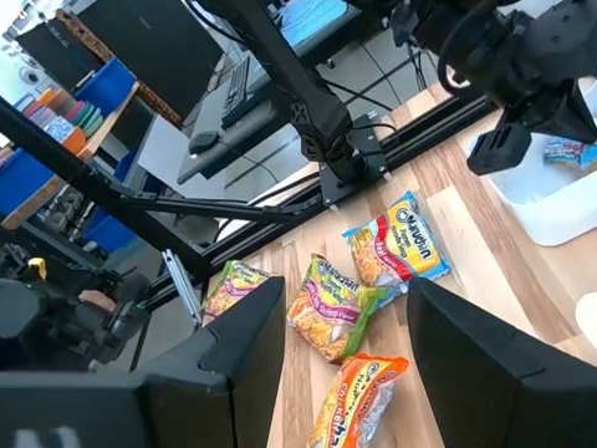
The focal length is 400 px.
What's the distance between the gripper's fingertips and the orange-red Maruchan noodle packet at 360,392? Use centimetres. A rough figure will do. 30
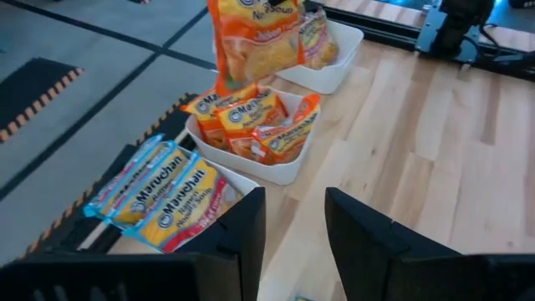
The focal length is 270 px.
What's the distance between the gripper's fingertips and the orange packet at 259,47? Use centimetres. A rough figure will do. 27
